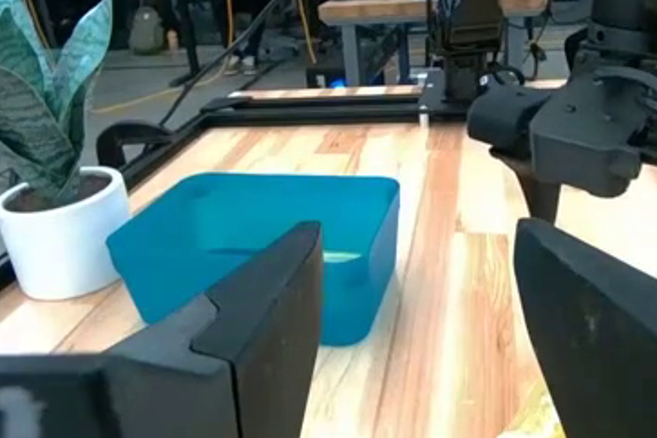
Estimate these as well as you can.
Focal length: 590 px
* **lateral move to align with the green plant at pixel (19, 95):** Left: 247 millimeters.
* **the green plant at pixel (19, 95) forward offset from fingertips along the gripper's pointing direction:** 280 millimeters.
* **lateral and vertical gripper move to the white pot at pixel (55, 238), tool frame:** Left: 248 millimeters / down: 159 millimeters.
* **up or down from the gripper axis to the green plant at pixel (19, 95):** Down.
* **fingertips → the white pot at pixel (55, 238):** 413 millimeters.
